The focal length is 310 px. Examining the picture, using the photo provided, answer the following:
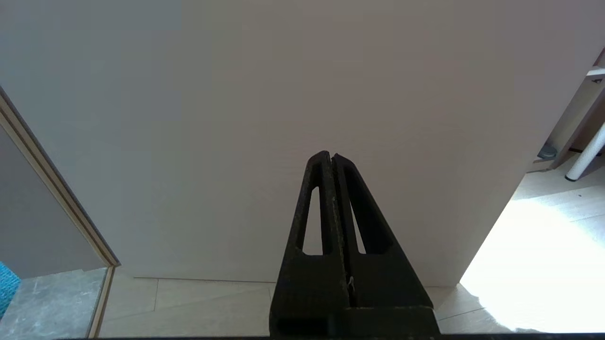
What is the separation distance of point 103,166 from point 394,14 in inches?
23.55

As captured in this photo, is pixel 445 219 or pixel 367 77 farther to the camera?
pixel 445 219

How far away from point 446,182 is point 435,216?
0.335 feet

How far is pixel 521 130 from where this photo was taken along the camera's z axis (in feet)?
1.746

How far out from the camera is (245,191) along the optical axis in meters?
0.645

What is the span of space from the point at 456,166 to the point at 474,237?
0.780 feet

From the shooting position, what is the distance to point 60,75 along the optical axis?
489 millimetres

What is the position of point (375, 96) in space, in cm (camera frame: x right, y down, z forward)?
(11.9, -12.8, 49.9)

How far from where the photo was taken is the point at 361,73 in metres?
0.476

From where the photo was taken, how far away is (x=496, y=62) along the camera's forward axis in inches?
18.05

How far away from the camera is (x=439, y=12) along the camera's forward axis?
418mm

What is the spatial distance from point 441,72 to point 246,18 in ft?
0.998

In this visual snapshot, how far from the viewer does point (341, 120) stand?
1.737 ft

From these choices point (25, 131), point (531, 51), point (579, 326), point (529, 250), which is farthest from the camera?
point (529, 250)

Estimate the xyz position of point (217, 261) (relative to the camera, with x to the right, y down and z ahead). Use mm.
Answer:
(-228, 230, 812)

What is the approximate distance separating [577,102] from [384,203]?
1015mm

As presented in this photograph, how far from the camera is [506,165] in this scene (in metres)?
0.583

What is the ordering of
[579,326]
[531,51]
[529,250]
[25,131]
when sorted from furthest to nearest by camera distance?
[529,250]
[579,326]
[25,131]
[531,51]

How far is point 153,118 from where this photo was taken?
537mm

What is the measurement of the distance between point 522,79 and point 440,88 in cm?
12.6

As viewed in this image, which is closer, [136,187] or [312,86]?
[312,86]

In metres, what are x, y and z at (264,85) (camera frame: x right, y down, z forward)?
(-0.061, -0.145, 0.493)

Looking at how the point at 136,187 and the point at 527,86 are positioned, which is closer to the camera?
the point at 527,86
